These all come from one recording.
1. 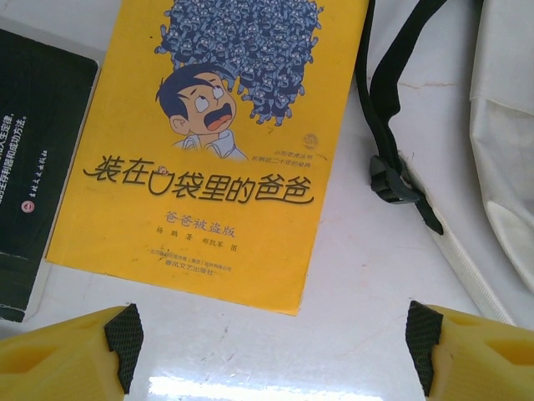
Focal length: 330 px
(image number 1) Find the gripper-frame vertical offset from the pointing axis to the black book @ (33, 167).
up: 0.012 metres
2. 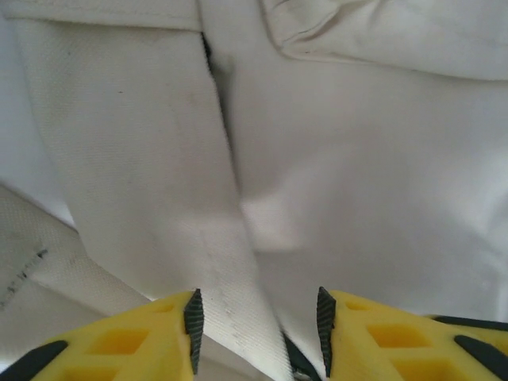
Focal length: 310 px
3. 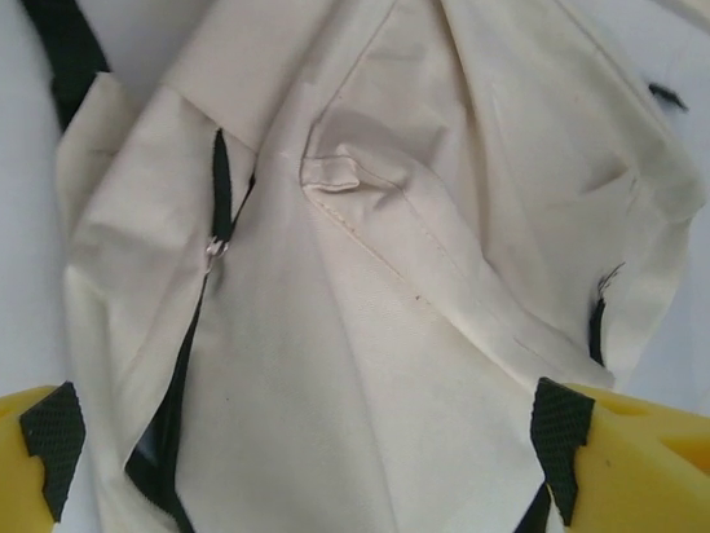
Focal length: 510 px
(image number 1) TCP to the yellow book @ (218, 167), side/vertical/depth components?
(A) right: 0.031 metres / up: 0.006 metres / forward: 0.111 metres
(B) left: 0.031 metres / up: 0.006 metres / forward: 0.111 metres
B
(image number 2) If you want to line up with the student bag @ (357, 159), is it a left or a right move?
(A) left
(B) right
B
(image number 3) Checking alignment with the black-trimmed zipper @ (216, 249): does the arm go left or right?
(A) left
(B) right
A
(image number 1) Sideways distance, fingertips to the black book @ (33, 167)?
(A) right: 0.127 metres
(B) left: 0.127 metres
B
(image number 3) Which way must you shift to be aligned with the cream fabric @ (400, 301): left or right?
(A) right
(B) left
A
